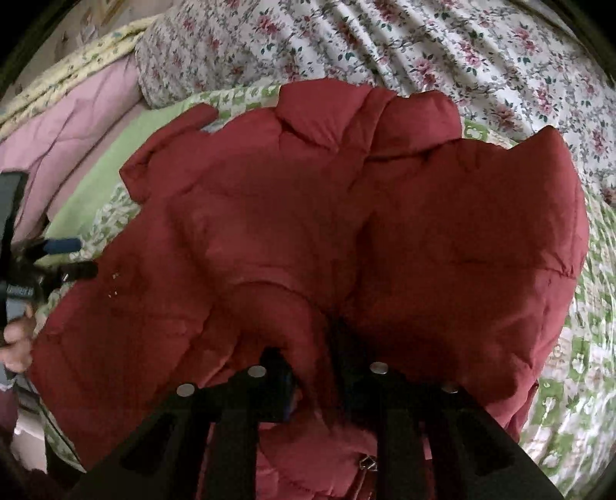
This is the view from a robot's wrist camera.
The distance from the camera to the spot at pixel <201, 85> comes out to 0.409m.
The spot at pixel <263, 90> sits 0.359m from the camera.
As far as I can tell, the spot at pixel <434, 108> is 0.217m from the camera.
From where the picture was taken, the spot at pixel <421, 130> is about 0.229m away.
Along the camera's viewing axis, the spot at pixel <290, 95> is 0.282m out.
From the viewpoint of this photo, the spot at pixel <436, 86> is 0.254m away.
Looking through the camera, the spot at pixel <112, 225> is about 0.334m away.
